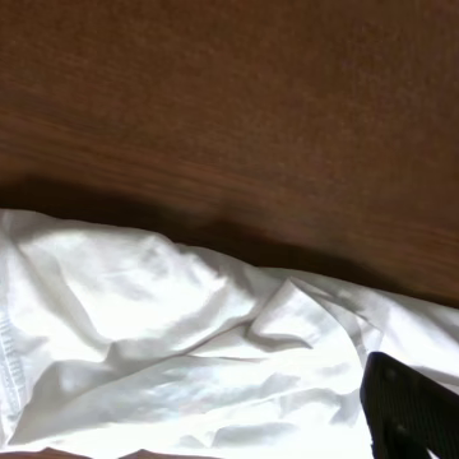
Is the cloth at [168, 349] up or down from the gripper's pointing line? Down.
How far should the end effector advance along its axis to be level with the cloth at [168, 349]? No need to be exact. 11 cm.
